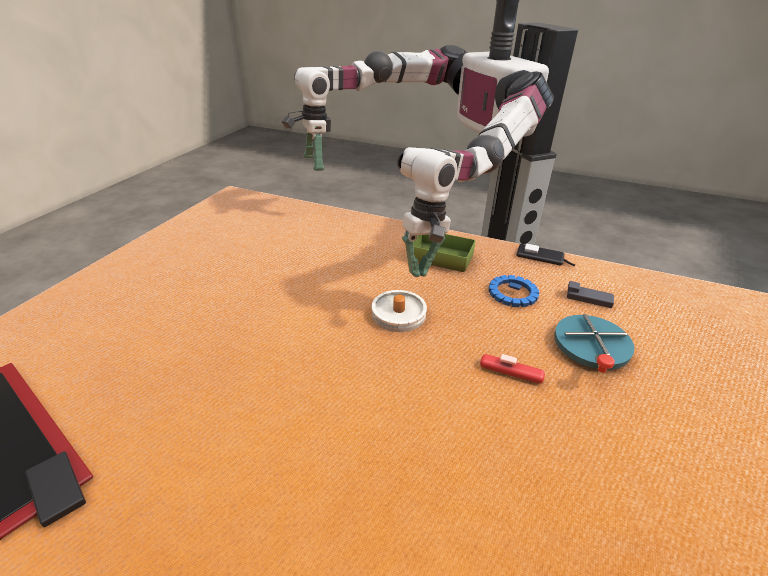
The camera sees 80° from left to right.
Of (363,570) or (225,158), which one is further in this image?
(225,158)

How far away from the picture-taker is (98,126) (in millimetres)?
3178

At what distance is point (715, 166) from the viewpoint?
10.853 ft

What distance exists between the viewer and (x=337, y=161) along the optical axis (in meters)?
3.85

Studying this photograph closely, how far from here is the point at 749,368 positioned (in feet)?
2.92

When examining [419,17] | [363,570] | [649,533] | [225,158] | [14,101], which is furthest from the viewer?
[225,158]

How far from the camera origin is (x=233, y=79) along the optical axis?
4296mm

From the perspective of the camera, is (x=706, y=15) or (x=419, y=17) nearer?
(x=706, y=15)

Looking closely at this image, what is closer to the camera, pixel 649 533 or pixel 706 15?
pixel 649 533

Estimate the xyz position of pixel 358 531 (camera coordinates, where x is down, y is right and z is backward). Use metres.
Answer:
(0.333, -0.035, -0.623)

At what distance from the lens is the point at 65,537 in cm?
61.1

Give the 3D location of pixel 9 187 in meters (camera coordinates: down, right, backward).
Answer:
(-0.607, -2.262, -2.750)

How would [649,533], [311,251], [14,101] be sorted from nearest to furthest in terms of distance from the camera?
[649,533] < [311,251] < [14,101]

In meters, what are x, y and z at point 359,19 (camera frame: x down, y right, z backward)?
(-2.181, -0.199, -3.699)

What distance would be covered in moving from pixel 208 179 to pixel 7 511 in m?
3.19

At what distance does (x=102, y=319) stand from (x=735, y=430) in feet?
4.04

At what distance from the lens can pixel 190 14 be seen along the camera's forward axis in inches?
144.67

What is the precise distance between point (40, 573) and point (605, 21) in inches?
151.92

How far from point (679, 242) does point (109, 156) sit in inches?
153.79

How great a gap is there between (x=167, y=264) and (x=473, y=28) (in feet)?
10.48

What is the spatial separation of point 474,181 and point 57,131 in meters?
2.88

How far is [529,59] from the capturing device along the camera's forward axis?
137.5 centimetres

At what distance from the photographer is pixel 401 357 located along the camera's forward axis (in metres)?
0.90
